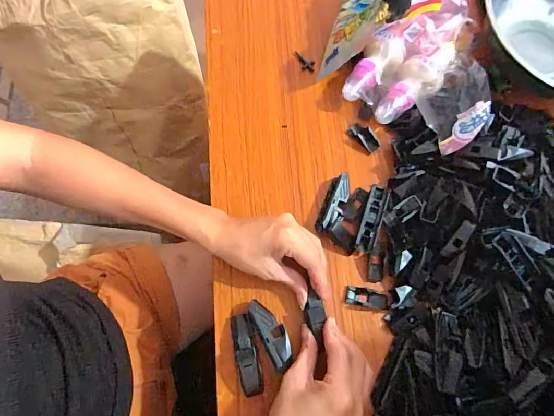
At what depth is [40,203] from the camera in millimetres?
1152

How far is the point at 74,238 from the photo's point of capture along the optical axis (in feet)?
2.234

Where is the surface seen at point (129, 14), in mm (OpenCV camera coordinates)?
(-234, -306, 608)

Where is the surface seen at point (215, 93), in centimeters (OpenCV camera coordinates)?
(-7.7, -14.3, 47.7)

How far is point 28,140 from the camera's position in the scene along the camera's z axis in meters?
0.339

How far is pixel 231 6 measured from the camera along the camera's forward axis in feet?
1.708

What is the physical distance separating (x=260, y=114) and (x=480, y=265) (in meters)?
0.294

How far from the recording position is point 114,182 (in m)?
0.361

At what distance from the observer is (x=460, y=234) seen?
0.382m

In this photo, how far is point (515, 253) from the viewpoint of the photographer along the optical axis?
0.349 m

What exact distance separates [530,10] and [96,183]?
550mm

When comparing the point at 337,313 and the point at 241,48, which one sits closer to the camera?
the point at 337,313

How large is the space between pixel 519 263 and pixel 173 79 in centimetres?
62.4

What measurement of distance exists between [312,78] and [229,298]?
0.286 meters

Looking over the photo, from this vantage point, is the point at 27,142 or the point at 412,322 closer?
the point at 27,142

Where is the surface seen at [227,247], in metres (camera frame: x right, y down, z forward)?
(-0.047, 0.038, 0.364)

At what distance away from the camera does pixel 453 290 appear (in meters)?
0.372

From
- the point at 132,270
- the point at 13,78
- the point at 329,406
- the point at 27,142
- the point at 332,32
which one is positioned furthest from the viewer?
the point at 13,78

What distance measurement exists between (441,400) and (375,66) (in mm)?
348

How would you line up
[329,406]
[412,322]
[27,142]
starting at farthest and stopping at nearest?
[412,322], [27,142], [329,406]

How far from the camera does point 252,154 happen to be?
45.3cm

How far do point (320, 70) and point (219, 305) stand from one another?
304mm

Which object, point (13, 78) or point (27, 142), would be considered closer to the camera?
point (27, 142)
